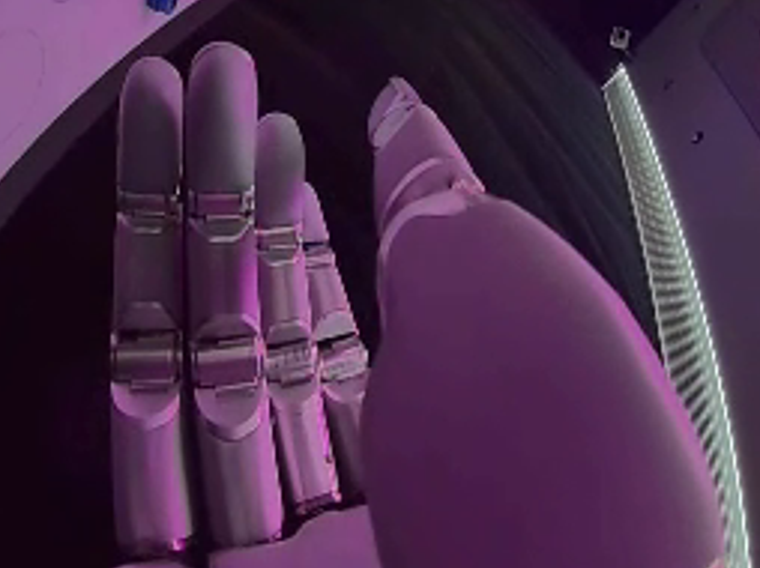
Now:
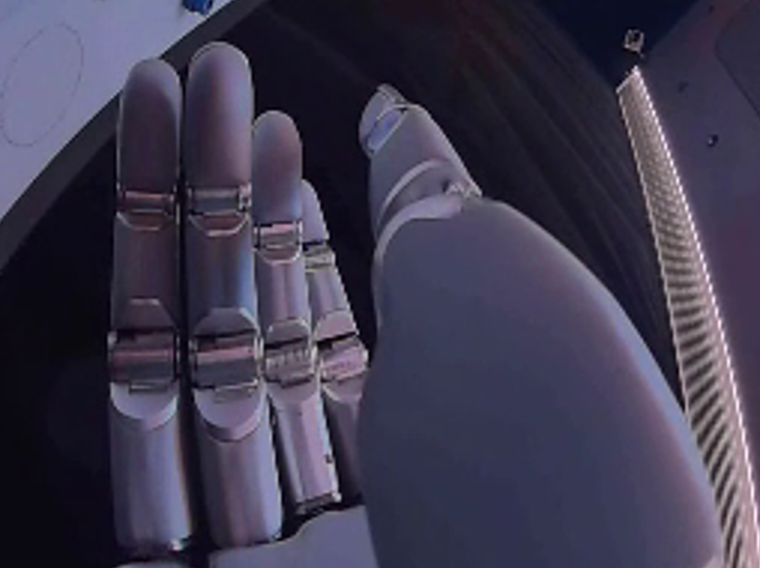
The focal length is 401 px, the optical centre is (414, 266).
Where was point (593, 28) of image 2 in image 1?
[578, 26]
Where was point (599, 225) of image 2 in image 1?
[583, 222]
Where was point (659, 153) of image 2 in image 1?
[645, 150]
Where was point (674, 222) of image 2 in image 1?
[659, 218]
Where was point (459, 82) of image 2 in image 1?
[441, 79]
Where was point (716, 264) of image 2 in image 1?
[701, 260]
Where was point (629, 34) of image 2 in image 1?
[615, 31]
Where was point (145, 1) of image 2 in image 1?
[106, 2]
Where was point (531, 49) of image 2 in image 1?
[515, 46]
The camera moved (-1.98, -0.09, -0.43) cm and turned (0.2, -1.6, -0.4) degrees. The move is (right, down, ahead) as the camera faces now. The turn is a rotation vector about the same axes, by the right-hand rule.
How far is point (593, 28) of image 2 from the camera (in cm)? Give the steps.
In image 1: (578, 26)
Lens distortion: too large to triangulate
Depth by eye: about 243.3 cm
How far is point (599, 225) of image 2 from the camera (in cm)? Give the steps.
In image 1: (583, 222)
Lens distortion: too large to triangulate
Depth by eye: about 144.8 cm
